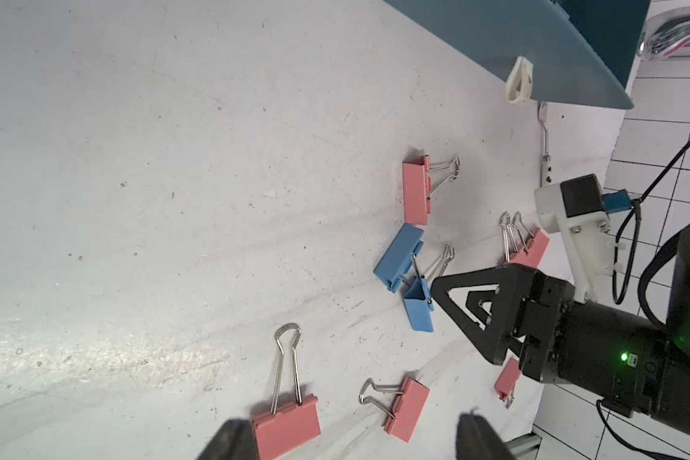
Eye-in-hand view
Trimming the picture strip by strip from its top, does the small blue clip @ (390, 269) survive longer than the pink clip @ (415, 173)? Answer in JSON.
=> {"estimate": "yes"}
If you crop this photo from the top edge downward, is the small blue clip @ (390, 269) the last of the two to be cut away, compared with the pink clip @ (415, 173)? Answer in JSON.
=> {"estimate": "yes"}
